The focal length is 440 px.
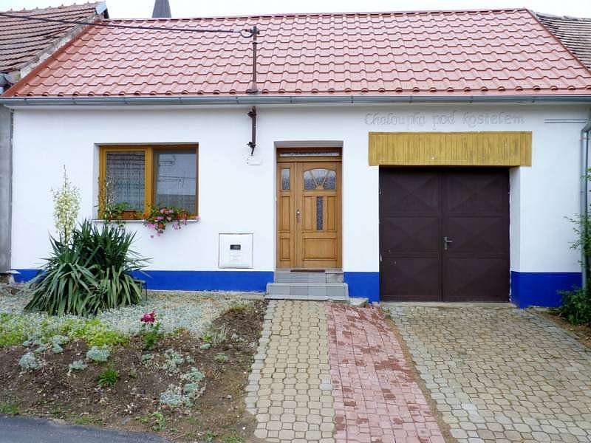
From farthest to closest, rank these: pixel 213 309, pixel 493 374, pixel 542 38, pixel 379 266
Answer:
pixel 542 38 > pixel 379 266 > pixel 213 309 > pixel 493 374

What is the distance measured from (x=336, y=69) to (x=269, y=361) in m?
5.51

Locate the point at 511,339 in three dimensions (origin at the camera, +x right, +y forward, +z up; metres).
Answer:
(2.82, 5.71, -1.54)

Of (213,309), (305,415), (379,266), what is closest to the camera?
(305,415)

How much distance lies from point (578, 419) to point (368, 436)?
1904 mm

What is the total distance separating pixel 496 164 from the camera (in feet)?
23.5

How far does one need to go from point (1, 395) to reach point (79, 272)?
2.13 meters

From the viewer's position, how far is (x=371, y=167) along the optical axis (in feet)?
23.7

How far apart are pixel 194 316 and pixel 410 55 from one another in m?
6.24

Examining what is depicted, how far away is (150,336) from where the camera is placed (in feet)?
15.5

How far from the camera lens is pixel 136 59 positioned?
336 inches

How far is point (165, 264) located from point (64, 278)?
1.83 m

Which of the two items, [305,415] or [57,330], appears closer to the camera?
[305,415]

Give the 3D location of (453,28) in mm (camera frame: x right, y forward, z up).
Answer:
(3404, 9445, 4169)

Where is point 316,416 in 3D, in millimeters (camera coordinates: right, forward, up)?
(178, 3699, -1645)

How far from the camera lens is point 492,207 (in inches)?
295

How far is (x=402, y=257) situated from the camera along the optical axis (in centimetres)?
754

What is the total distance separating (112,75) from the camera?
7.98 metres

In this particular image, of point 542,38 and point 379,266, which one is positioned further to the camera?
point 542,38

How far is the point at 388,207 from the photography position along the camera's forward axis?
24.7 ft

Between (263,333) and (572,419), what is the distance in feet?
10.7

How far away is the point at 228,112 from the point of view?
7.35 meters

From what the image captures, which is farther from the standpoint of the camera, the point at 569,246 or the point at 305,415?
the point at 569,246
